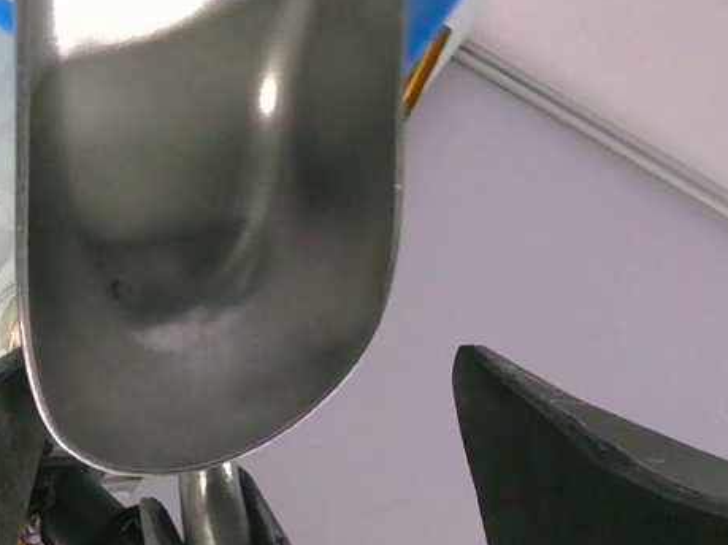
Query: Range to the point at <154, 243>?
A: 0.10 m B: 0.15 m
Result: B
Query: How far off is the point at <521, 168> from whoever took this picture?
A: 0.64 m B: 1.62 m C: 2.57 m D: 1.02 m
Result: D
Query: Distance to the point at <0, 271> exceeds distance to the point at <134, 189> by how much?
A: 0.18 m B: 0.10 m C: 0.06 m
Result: A
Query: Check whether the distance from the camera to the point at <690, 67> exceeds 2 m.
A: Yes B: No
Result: B
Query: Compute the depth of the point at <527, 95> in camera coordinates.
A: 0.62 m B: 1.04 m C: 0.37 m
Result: B
